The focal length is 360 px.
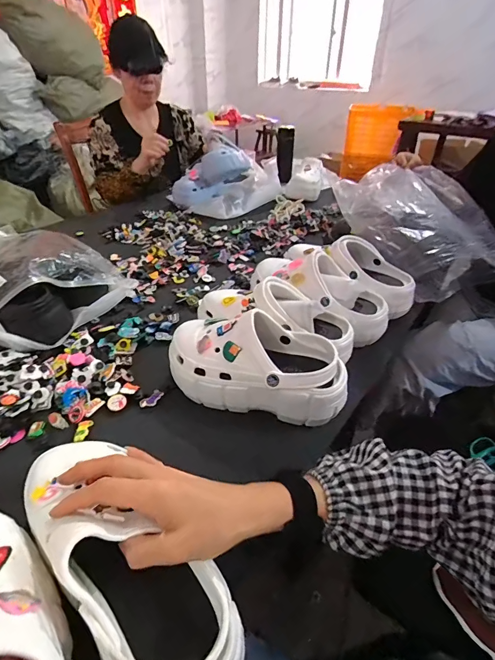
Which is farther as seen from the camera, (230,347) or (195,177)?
(195,177)

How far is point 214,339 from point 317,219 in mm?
690

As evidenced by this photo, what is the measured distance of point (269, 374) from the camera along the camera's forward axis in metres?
0.450

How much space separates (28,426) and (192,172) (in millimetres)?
928

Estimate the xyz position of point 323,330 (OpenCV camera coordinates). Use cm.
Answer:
(11.7, 0.0, 56.1)

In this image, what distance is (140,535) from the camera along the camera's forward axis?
0.277 meters

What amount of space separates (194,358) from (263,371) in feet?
0.320

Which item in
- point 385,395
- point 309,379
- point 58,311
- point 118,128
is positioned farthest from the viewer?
point 118,128

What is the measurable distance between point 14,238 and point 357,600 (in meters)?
0.894

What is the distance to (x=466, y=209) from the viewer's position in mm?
826

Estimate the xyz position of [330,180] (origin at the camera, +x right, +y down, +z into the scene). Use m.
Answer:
(0.300, -0.542, 1.319)

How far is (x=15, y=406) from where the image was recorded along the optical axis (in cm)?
47.8

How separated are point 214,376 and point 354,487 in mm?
221

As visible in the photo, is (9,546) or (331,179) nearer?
(9,546)

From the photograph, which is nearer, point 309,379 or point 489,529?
point 489,529

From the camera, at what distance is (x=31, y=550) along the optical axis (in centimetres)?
29.1

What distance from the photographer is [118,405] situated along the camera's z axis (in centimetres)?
49.7

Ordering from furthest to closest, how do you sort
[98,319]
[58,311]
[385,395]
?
1. [385,395]
2. [98,319]
3. [58,311]

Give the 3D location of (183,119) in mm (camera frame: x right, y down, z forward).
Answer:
(-242, -795, 1370)

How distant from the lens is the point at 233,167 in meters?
1.100

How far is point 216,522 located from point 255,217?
965 mm

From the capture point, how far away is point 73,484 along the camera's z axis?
0.319 metres

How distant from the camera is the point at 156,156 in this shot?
1.086 meters
